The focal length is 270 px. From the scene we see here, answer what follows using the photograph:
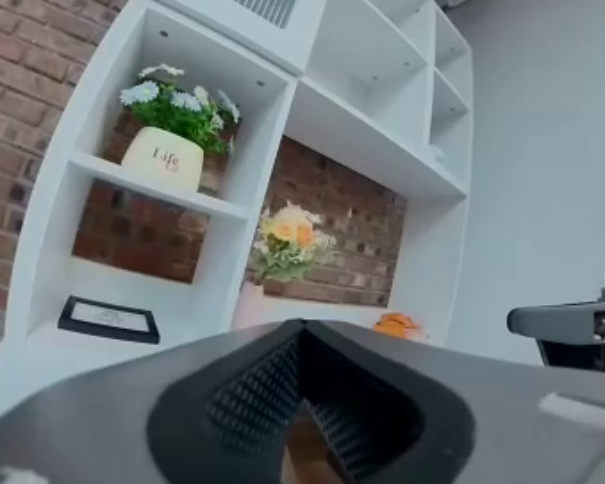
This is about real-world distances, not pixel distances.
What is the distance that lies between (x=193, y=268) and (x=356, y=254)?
57.2 cm

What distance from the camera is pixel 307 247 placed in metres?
0.490

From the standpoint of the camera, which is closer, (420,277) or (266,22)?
(266,22)

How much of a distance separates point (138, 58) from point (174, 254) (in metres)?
0.444

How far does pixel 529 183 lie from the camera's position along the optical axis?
893mm

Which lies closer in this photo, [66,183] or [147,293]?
[66,183]

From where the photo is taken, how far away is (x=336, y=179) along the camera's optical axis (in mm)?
894

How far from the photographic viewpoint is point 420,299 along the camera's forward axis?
2.915ft

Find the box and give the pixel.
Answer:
[316,470]

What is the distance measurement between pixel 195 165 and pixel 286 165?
1.364 feet

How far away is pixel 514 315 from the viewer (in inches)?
8.31

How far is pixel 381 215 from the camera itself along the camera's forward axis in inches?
41.23

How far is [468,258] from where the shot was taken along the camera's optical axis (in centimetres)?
106.8

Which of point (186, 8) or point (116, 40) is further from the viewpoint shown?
point (186, 8)

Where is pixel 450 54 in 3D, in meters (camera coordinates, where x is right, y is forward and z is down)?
(0.629, 0.864, -0.758)

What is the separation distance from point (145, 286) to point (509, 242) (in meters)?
1.228

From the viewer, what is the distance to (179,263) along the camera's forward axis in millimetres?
643

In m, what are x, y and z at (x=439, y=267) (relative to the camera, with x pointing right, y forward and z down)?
(0.455, 0.852, 0.094)
